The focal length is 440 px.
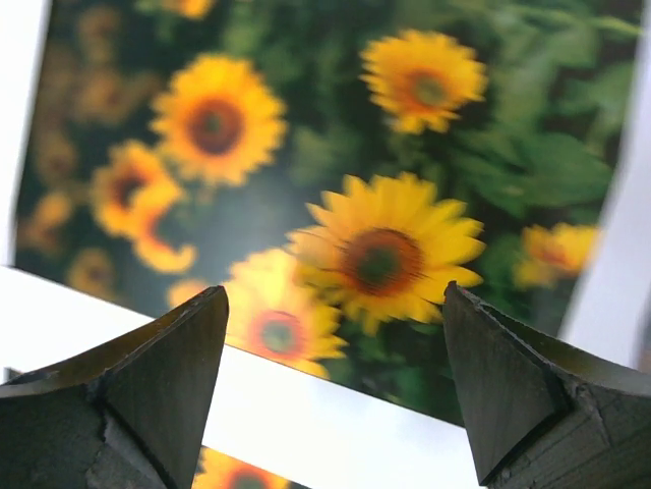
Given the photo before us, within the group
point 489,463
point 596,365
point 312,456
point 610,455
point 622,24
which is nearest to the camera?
point 610,455

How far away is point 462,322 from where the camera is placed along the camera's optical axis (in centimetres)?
12.3

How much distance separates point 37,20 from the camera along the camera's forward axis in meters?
0.206

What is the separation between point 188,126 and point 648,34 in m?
0.183

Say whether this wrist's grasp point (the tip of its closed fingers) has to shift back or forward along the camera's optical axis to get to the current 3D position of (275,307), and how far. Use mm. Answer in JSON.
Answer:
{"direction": "forward", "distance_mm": 42}

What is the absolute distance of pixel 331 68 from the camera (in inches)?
7.06

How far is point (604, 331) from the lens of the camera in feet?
0.540

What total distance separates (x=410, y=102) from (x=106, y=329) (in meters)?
0.172

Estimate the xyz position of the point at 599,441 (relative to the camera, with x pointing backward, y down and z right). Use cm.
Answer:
(-5.8, 2.7, 3.7)

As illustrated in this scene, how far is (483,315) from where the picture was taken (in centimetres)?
10.9

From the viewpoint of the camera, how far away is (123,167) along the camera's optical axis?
7.97 inches

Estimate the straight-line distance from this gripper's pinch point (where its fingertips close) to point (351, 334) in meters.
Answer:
0.042

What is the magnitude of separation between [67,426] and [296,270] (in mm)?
129

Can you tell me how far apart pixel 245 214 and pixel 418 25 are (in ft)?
0.340

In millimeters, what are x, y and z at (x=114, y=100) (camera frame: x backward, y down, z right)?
(-201, -65, -95)

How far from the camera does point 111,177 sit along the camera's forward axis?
0.204 metres

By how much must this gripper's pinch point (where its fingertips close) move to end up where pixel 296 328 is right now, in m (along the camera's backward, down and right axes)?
(-0.041, 0.019, -0.015)

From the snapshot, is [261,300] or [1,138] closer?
[261,300]

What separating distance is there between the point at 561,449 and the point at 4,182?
25.2cm

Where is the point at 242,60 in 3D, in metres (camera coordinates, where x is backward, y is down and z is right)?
(-0.187, -0.078, -0.035)

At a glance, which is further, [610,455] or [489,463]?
[489,463]

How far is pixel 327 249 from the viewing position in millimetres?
185

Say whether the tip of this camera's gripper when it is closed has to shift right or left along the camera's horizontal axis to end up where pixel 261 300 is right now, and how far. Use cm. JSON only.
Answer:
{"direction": "left", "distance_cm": 3.1}

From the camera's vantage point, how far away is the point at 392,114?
17.6 centimetres

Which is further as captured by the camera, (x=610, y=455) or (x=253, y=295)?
(x=253, y=295)

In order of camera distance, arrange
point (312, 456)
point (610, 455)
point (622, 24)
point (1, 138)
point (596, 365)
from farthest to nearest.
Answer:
point (1, 138)
point (312, 456)
point (622, 24)
point (596, 365)
point (610, 455)

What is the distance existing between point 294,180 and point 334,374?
84 mm
